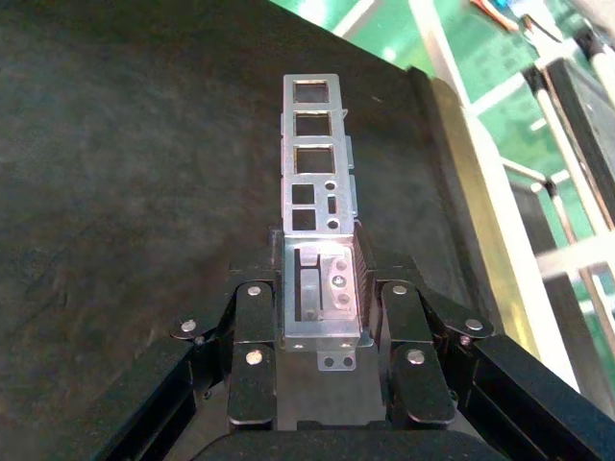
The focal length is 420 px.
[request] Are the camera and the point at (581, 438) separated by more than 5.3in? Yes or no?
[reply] no
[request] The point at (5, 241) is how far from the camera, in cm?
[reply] Roughly 13.5cm.
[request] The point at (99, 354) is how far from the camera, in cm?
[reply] Estimated at 14.3cm.
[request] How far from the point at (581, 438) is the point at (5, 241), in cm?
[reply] I get 16.6cm.
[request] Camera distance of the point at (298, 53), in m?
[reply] About 0.262m.
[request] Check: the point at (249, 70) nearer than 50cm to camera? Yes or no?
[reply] yes
